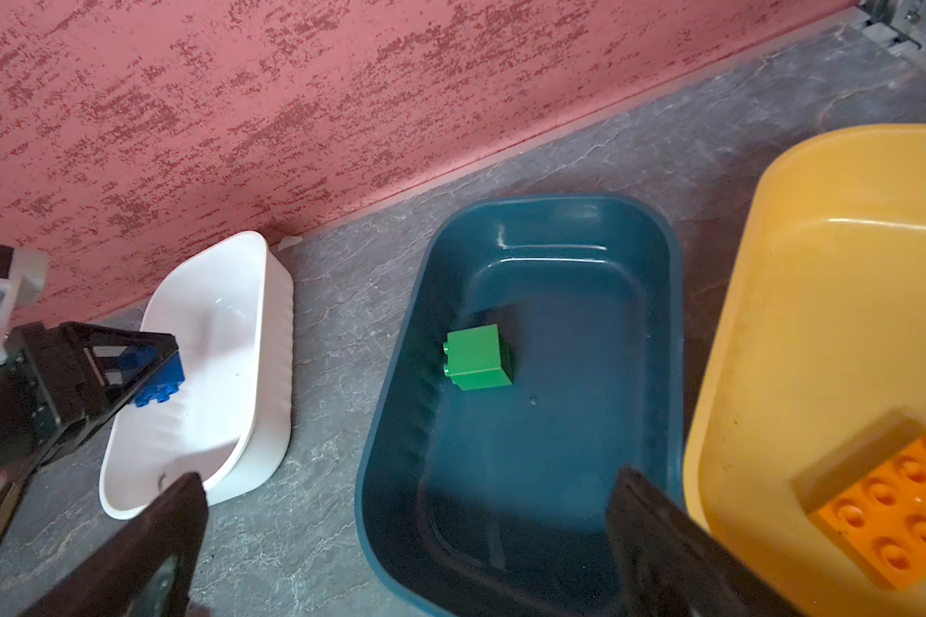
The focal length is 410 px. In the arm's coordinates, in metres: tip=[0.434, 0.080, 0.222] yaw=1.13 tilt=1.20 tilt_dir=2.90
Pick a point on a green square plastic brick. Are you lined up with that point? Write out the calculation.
Green square plastic brick: pixel (476, 348)
Going straight down, the gripper lands at: (563, 567)
Offset right in the picture ≈ -0.025 m
Offset up in the picture ≈ 0.120 m
Picture right, in the arm's axes = (cos(yaw), sin(yaw)) = (cos(1.13), sin(1.13)) = (0.427, 0.904)
Picture up, in the arm's axes = (-sin(yaw), cos(yaw)) = (-0.904, 0.427)
Move = offset right × picture right + offset up × picture up = -0.025 × (0.427, 0.904) + 0.120 × (-0.904, 0.427) = (-0.119, 0.029) m
New position = tip + move = (0.434, 0.080) + (-0.119, 0.029) = (0.315, 0.109) m
Distance to move = √((-0.119)² + 0.029²) = 0.122 m
Lined up (within 0.02 m)? 0.122 ≥ 0.02, so no
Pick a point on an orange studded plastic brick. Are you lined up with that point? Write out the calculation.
Orange studded plastic brick: pixel (893, 542)
Going straight down, the gripper lands at: (563, 567)
Offset right in the picture ≈ 0.139 m
Offset up in the picture ≈ 0.000 m
Picture right, in the arm's axes = (cos(yaw), sin(yaw)) = (cos(1.13), sin(1.13)) = (0.427, 0.904)
Picture up, in the arm's axes = (-sin(yaw), cos(yaw)) = (-0.904, 0.427)
Move = offset right × picture right + offset up × picture up = 0.139 × (0.427, 0.904) + 0.000 × (-0.904, 0.427) = (0.059, 0.126) m
New position = tip + move = (0.434, 0.080) + (0.059, 0.126) = (0.493, 0.206) m
Distance to move = √(0.059² + 0.126²) = 0.139 m
Lined up (within 0.02 m)? 0.139 ≥ 0.02, so no
